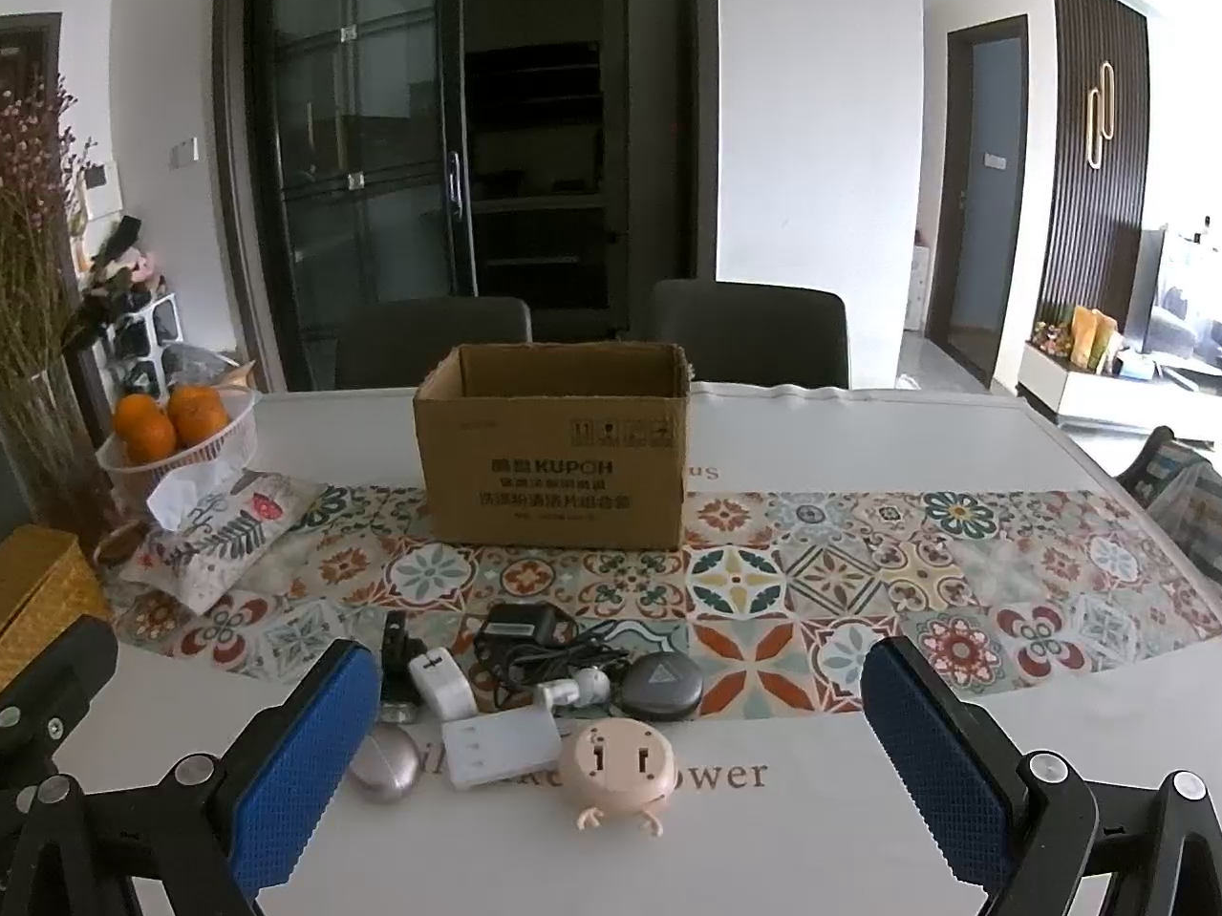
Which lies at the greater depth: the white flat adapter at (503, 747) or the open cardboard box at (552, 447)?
Looks like the open cardboard box.
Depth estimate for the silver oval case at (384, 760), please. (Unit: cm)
Close to 31.8 cm.
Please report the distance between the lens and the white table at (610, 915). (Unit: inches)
The camera is 10.3 in from the white table at (610, 915).
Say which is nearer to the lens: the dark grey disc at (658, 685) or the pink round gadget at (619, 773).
The pink round gadget is nearer.
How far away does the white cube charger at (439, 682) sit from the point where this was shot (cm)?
Its depth is about 35.5 cm.
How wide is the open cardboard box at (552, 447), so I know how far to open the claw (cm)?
I'd say 23.1 cm.
